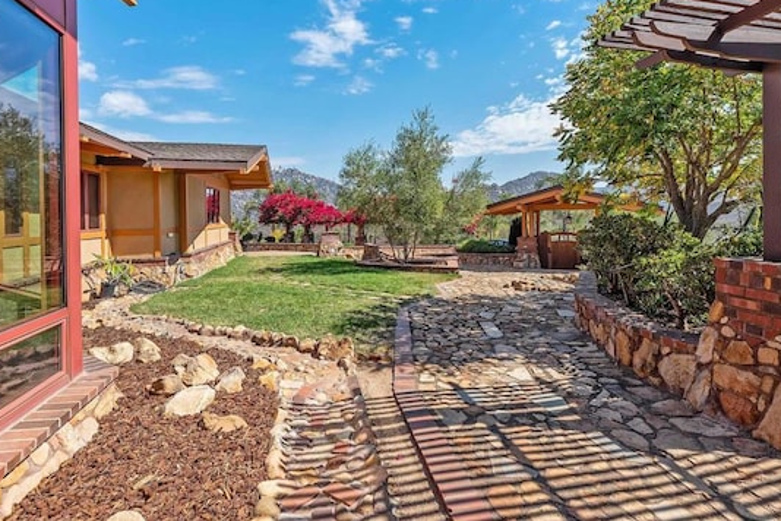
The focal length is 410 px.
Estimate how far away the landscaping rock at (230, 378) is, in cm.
365.4
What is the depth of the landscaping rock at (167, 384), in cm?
333.4
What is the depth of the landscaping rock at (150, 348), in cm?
411.9
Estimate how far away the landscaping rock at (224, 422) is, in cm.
297.5
